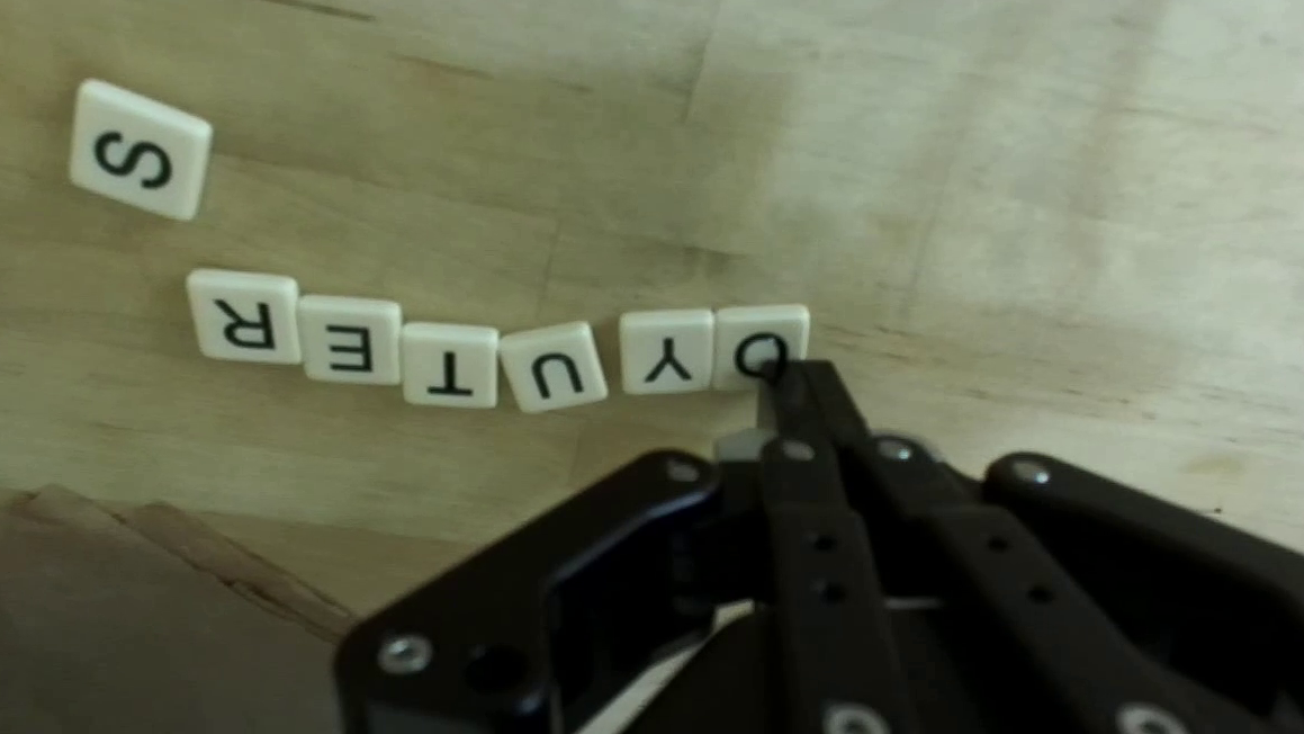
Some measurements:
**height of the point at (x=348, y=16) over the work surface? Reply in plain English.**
Measured up from the work surface, the point at (x=348, y=16) is at 0 centimetres.

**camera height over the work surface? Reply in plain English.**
The lens's height over the work surface is 13 centimetres.

